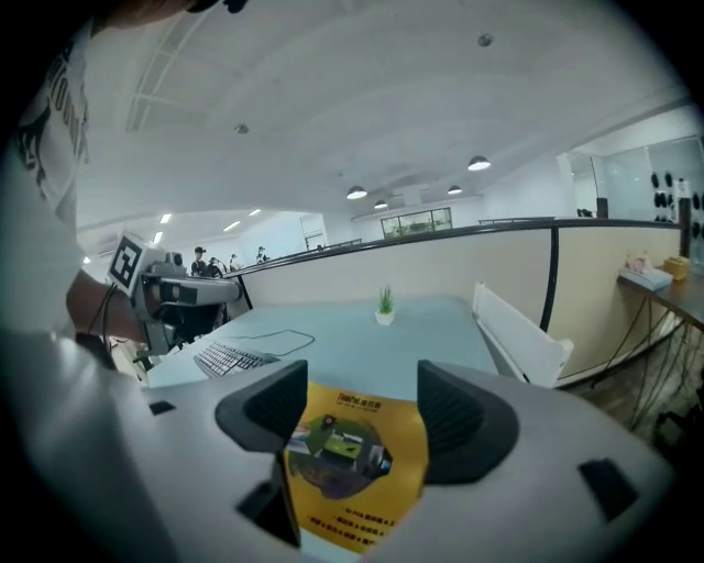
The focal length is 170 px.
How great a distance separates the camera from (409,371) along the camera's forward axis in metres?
0.339

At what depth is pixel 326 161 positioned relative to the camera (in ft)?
13.171

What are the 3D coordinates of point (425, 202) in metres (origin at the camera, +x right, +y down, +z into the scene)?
(2.709, -3.062, 6.185)

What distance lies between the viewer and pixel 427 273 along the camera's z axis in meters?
0.678

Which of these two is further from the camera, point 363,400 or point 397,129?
point 397,129

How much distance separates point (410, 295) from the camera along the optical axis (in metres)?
0.726

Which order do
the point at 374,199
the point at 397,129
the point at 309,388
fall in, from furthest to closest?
the point at 374,199
the point at 397,129
the point at 309,388

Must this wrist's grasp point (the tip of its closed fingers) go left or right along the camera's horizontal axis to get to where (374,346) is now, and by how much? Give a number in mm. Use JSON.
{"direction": "right", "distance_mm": 51}

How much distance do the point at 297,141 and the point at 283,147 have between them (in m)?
0.372

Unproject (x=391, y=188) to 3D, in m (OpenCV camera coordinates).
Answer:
(1.299, -3.629, 6.204)

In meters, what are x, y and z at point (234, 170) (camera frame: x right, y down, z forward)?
(-2.315, -1.980, 2.316)

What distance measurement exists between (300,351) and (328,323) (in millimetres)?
173

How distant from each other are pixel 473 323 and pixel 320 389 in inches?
18.36

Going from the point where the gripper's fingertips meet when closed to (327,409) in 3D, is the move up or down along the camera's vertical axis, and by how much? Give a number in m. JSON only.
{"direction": "down", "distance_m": 0.210}

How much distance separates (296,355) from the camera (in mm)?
465

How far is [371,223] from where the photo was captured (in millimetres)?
7285

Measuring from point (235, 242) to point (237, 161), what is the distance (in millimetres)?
4566

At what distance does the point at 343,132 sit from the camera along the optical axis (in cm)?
304.0

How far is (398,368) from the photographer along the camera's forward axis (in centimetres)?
35.4

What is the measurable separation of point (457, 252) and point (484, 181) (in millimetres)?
6727

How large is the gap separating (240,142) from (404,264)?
383.7 cm

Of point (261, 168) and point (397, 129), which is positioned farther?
point (397, 129)

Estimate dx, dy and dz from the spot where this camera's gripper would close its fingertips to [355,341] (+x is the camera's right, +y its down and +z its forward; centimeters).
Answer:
(-0.4, 14.8, 38.7)

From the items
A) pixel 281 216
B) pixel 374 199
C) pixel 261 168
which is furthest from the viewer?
pixel 374 199

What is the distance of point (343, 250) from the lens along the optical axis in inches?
31.12

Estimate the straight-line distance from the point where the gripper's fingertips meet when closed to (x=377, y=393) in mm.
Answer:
274

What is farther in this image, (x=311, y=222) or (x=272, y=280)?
(x=311, y=222)
